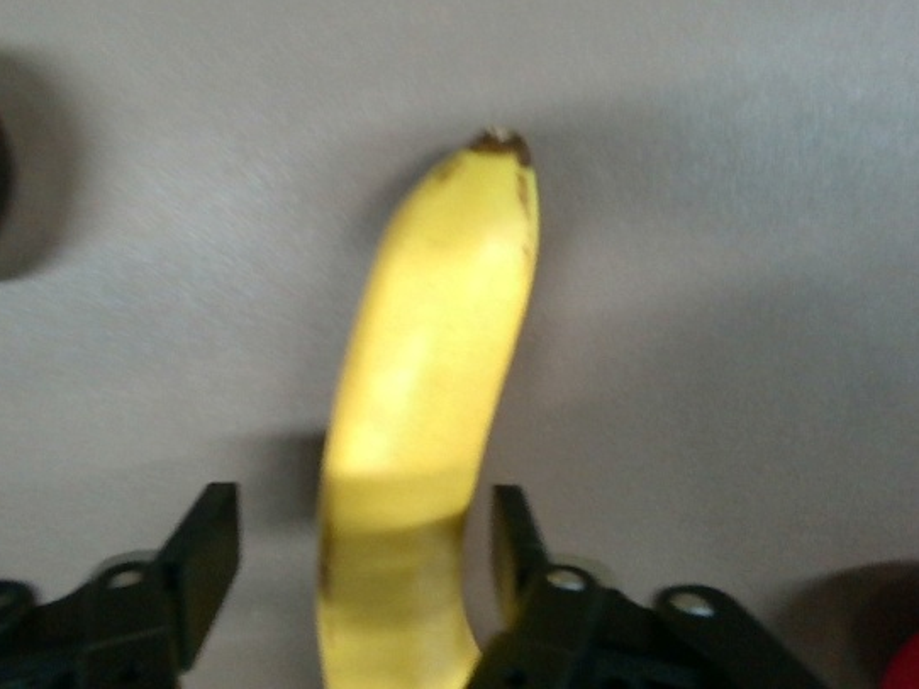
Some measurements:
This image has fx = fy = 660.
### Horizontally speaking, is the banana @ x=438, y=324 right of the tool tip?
Yes.

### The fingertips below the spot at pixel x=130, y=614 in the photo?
No.

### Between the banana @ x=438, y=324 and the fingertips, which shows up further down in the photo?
The fingertips.

